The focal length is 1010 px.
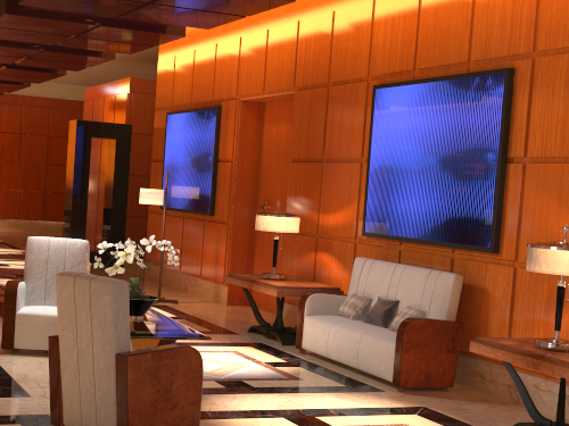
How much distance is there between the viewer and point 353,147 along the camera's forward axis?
33.5 feet

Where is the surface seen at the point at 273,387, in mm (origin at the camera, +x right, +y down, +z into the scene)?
(-84, 1339, 7681)

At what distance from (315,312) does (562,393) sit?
9.95 feet

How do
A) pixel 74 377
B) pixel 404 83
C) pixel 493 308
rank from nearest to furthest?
pixel 74 377 → pixel 493 308 → pixel 404 83

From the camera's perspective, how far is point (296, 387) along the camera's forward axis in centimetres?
776

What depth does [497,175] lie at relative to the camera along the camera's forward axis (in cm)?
808

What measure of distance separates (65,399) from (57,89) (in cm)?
2359

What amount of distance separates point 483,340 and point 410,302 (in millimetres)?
1760

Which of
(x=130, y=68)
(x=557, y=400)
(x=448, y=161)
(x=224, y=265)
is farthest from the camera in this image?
(x=130, y=68)

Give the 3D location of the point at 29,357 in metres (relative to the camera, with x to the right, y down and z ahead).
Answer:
(-2.10, 1.19, 8.12)

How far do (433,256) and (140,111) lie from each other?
1142 cm

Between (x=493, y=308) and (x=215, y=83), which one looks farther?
(x=215, y=83)

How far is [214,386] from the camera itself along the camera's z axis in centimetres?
753

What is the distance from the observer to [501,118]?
8.11 meters

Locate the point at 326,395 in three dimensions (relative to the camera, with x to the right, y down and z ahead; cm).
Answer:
(31, 137, 754)

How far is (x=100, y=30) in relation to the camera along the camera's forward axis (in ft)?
39.1

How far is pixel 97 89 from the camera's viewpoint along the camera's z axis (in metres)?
21.2

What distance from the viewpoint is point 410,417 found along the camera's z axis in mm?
7029

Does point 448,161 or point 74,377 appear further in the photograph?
point 448,161

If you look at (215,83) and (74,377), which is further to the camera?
(215,83)

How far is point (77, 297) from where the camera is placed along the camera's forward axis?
18.1ft

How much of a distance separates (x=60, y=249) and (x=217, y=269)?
15.2 feet

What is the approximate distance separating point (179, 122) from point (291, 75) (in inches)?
136
